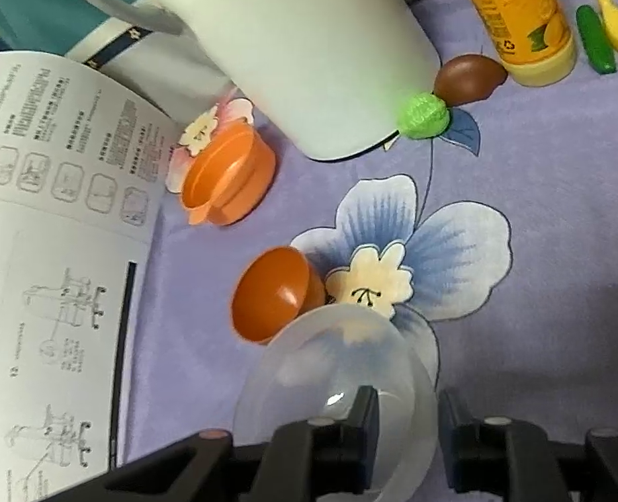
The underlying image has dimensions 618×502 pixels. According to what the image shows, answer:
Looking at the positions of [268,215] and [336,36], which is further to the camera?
[268,215]

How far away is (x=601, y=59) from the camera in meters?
0.259

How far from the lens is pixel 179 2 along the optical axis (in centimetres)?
28.1

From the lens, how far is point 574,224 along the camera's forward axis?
0.231 m

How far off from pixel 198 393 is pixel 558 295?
26.2 cm

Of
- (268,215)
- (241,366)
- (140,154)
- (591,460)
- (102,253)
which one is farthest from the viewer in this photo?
(140,154)

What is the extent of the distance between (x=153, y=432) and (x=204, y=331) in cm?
9.6

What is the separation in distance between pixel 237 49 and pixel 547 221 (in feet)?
0.740

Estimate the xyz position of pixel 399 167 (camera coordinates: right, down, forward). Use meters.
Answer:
(0.062, -0.059, 0.337)

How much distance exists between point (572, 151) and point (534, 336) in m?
0.115

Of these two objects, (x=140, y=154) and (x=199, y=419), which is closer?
(x=199, y=419)

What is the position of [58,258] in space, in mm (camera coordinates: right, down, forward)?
(-255, 4, 452)

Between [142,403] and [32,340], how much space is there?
13.3 cm

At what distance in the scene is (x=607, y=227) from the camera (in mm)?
218

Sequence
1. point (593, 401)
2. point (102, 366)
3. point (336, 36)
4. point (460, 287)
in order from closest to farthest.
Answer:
1. point (593, 401)
2. point (460, 287)
3. point (336, 36)
4. point (102, 366)

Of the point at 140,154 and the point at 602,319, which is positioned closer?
the point at 602,319

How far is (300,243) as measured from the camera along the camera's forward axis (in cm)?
36.2

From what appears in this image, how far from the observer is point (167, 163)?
0.578m

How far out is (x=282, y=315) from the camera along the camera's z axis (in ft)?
1.054

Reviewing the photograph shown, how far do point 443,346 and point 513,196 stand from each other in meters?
0.097

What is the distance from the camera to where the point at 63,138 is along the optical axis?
486 millimetres

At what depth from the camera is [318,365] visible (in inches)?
6.86

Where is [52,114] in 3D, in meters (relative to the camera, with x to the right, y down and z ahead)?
(-0.293, -0.152, 0.484)
